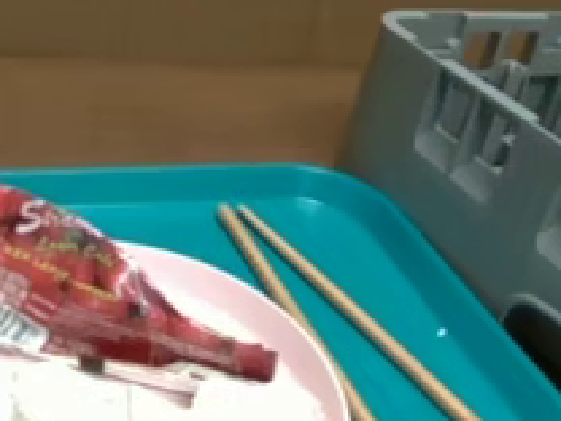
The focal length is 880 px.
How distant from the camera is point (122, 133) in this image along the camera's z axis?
532mm

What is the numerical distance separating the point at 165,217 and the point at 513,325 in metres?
0.181

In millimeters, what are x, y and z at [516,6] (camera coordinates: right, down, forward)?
(192, -167, 721)

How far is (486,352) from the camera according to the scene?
0.401 meters

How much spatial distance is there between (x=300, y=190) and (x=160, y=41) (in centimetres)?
19.7

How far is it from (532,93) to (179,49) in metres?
0.249

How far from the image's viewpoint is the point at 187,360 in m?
0.337

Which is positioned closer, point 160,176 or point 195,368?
point 195,368

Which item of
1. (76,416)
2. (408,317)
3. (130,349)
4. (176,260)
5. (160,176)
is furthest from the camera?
(160,176)

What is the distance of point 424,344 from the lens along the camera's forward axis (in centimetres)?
40.8

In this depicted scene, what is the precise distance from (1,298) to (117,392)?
64 mm

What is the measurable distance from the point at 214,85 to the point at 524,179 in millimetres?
273

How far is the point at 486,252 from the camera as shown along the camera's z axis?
0.430m

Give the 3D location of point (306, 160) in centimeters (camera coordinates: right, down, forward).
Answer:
(1.5, -3.1, 54.6)

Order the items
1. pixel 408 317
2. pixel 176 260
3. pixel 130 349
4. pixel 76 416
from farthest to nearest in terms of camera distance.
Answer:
pixel 408 317, pixel 176 260, pixel 130 349, pixel 76 416

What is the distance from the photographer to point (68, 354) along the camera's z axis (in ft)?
1.115

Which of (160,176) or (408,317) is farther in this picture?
(160,176)

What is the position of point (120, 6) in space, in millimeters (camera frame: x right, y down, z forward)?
(-111, -141, 603)

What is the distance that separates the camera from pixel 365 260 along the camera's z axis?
456 millimetres

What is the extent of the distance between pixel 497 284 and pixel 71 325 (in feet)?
0.673

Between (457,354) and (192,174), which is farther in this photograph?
(192,174)

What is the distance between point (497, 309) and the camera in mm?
427

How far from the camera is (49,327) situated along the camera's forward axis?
34.3cm
